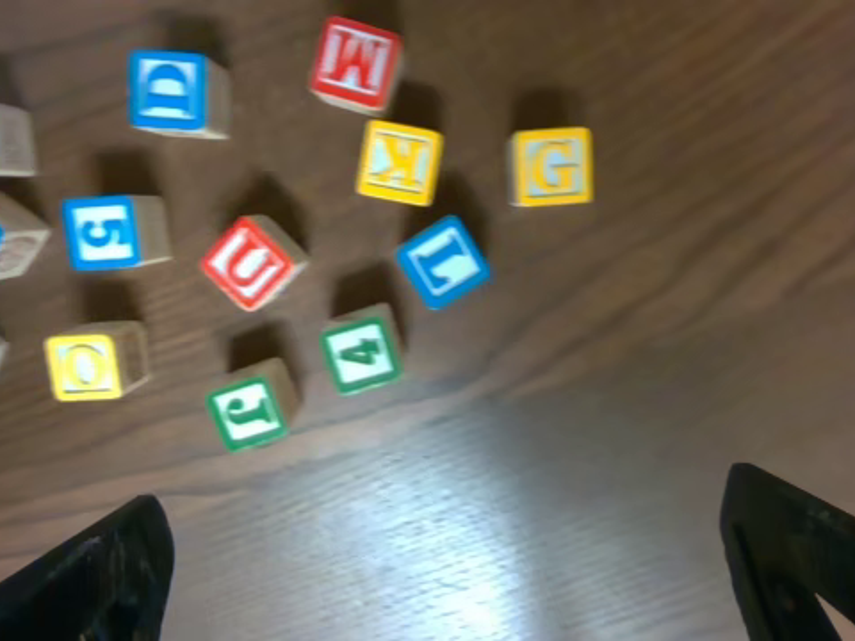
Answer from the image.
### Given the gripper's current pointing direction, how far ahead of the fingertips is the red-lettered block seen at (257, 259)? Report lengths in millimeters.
162

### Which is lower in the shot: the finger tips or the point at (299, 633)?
The point at (299, 633)

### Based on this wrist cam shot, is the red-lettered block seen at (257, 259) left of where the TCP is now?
Yes

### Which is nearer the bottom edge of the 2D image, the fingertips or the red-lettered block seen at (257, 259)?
The fingertips

